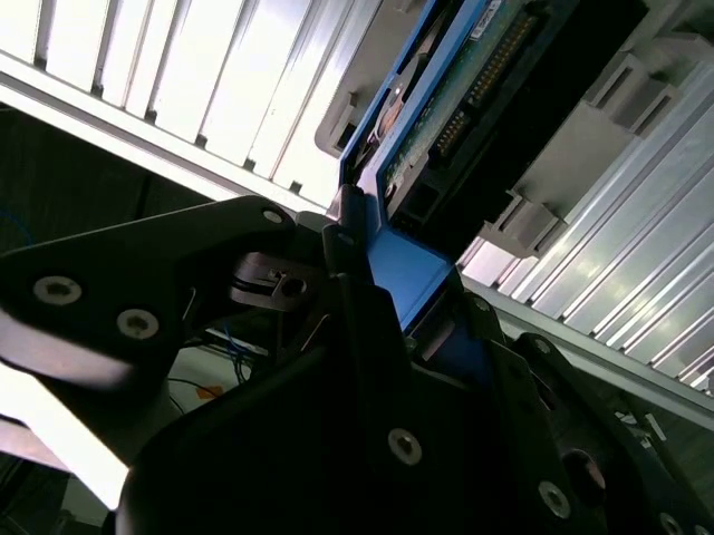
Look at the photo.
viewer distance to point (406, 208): 12.8 cm.
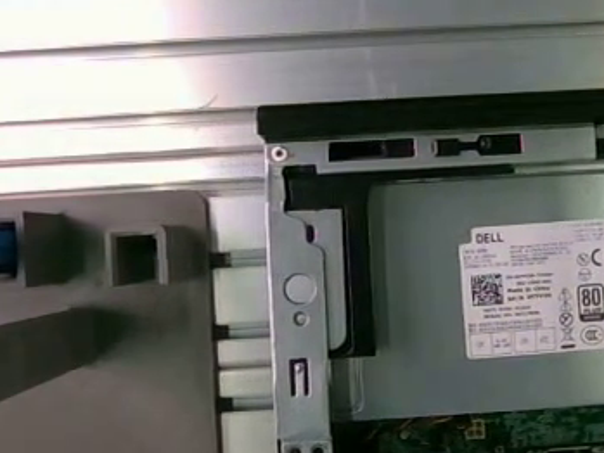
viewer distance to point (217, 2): 39.2 cm.
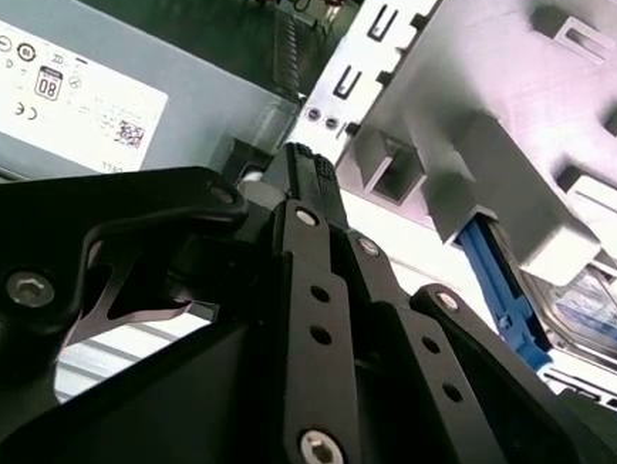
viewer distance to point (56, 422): 6.2 cm.
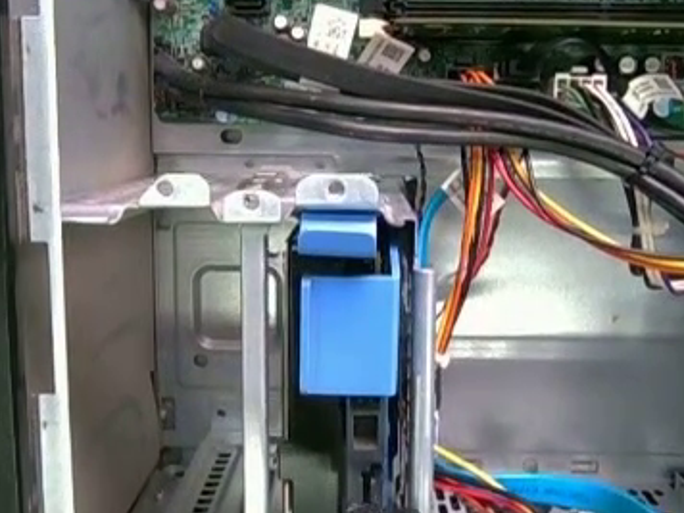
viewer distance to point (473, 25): 25.7 cm.
